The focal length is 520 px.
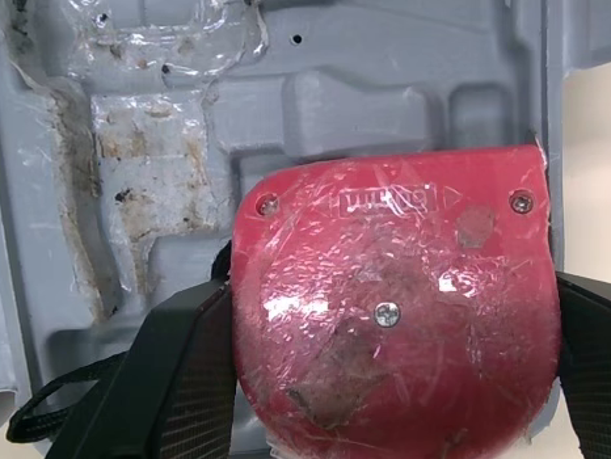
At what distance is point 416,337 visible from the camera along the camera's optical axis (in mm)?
87

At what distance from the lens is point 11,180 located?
0.369 ft

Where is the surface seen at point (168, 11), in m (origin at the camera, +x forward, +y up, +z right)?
(0.115, 0.047, -0.030)

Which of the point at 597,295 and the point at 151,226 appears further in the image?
the point at 151,226

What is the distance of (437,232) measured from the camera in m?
0.090

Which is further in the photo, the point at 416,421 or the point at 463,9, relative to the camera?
the point at 463,9

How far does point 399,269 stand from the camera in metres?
0.090

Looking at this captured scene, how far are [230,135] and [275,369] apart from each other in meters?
0.054

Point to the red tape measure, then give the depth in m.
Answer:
(392,318), 0.088 m

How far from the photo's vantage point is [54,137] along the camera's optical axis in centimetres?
11.5

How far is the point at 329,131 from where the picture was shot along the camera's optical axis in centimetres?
11.5

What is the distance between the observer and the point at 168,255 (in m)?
0.121

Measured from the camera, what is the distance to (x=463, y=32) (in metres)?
0.112

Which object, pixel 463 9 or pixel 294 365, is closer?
pixel 294 365

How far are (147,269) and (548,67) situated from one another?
99 millimetres

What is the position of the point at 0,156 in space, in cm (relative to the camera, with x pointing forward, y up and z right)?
(11.1, 1.5, -6.3)

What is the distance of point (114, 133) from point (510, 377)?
3.75 inches

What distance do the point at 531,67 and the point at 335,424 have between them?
8.5 centimetres
